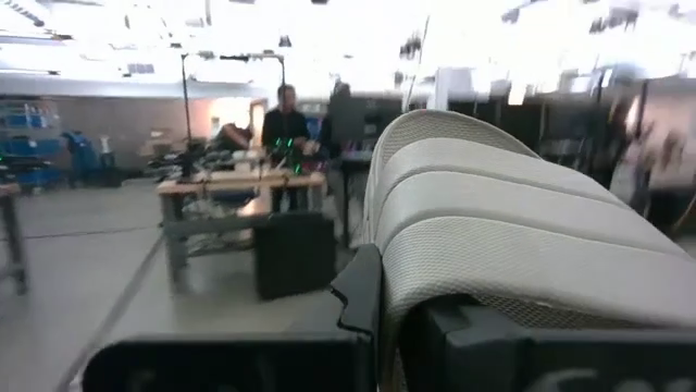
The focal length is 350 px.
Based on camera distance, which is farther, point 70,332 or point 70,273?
point 70,273

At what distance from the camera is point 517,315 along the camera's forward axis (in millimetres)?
71

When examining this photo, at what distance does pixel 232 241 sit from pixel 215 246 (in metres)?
0.137

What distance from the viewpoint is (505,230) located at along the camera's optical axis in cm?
9.0

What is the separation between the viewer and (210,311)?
2.421m

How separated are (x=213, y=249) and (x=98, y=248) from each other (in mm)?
1657

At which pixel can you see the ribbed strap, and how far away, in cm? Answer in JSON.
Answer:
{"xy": [500, 218], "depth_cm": 9.5}

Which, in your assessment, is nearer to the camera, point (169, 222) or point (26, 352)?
point (26, 352)

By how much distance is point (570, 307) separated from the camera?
72mm

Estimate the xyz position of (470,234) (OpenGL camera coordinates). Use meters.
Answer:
(0.029, -0.008, -0.084)

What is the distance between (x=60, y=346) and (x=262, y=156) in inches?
73.06

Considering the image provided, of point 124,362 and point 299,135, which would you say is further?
point 299,135

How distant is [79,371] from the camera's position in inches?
72.86

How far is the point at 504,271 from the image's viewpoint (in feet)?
0.245

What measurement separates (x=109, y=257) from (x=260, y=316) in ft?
6.659

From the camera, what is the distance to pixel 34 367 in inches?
74.18

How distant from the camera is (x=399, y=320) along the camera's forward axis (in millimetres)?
76

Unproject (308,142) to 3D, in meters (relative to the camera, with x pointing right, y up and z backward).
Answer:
(-0.384, 0.513, -3.174)
